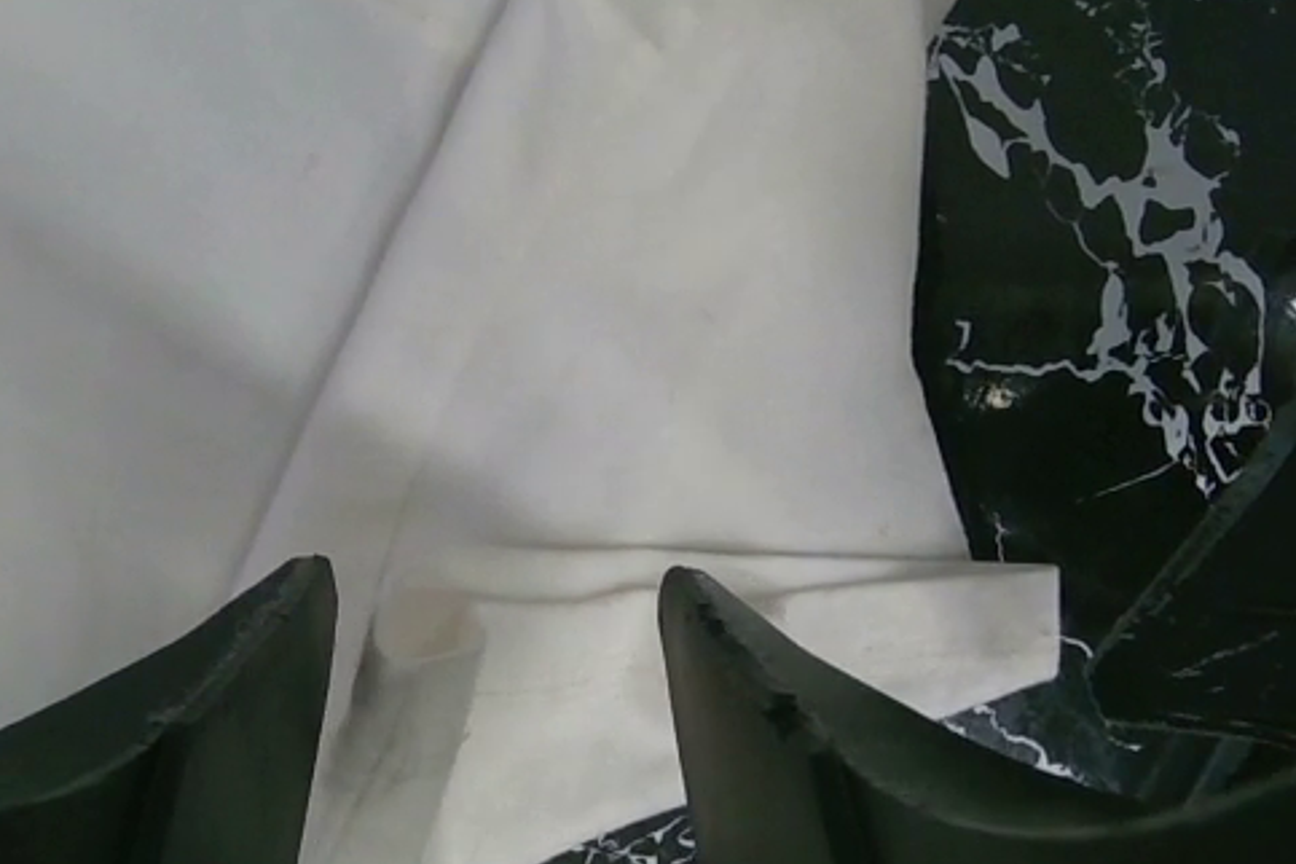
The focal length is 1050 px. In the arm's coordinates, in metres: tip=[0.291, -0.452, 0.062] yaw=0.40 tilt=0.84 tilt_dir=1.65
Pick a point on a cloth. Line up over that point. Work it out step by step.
Cloth: pixel (170, 199)
Where the gripper would land: (424, 553)
Offset right in the picture: about -0.043 m
Offset up in the picture: about 0.060 m
Picture right, in the arm's axes = (cos(yaw), sin(yaw)) = (cos(0.40), sin(0.40)) = (0.921, 0.389)
Picture up, in the arm's axes = (-sin(yaw), cos(yaw)) = (-0.389, 0.921)
Move = offset right * picture right + offset up * picture up = -0.043 * (0.921, 0.389) + 0.060 * (-0.389, 0.921) = (-0.063, 0.039) m
New position = tip + move = (0.291, -0.452) + (-0.063, 0.039) = (0.228, -0.413) m
Distance to move = sqrt((-0.063)^2 + 0.039^2) = 0.074 m
Already lined up (within 0.02 m)? 0.074 >= 0.02, so no
